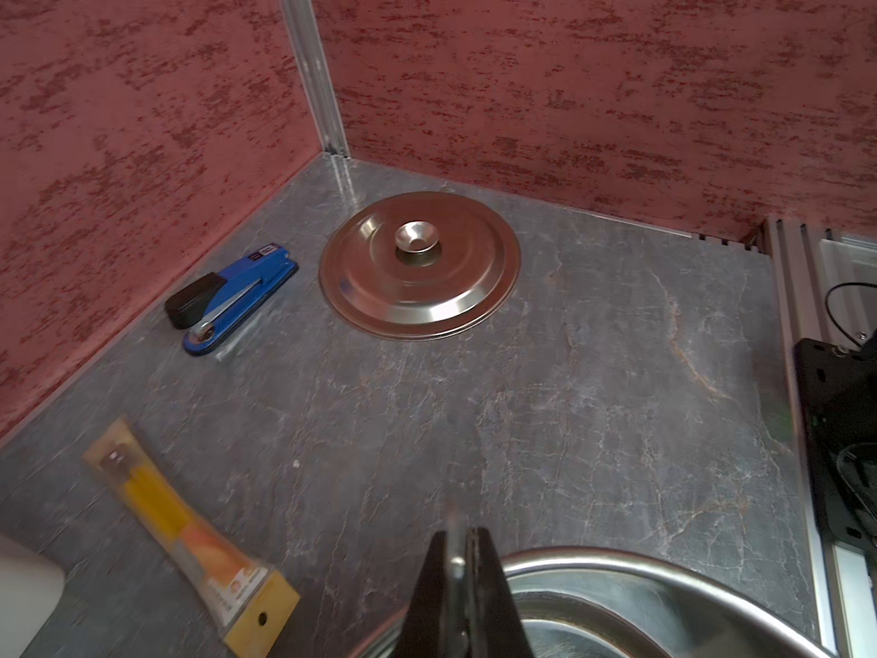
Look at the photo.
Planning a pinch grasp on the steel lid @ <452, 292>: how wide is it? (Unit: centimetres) 26.3 centimetres.
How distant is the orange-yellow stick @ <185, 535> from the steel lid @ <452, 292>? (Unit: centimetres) 32.6 centimetres.
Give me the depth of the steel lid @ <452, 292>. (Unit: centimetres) 45.3 centimetres.
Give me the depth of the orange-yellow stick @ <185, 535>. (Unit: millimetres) 302 millimetres.
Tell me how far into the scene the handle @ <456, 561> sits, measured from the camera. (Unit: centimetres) 8.4 centimetres.
